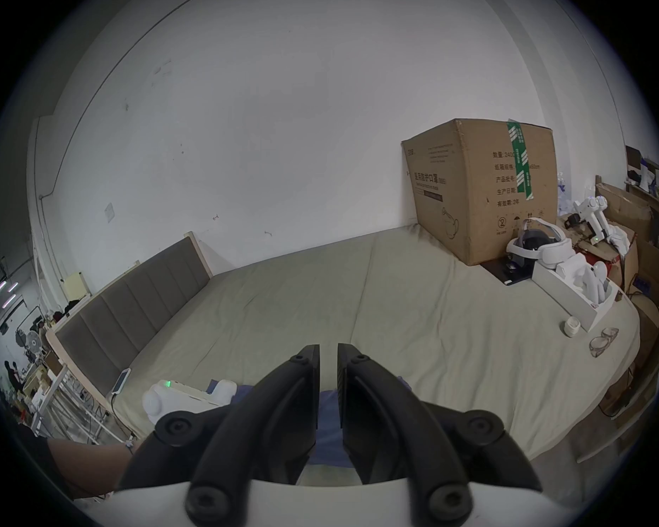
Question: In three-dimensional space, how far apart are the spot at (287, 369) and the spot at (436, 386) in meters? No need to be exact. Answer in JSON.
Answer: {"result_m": 0.37}

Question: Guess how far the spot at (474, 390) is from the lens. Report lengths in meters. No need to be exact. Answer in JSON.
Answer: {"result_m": 0.26}

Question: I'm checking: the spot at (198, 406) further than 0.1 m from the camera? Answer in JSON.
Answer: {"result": true}

